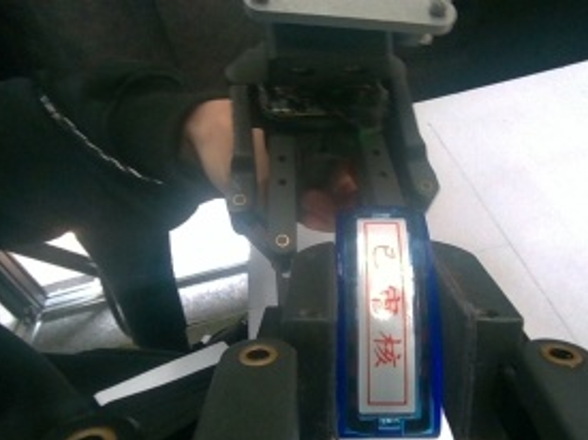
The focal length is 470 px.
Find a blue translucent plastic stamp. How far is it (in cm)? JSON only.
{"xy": [388, 351], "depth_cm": 8.8}
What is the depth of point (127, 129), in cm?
28.3
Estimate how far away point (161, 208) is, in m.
0.312
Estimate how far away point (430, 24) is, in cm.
14.1
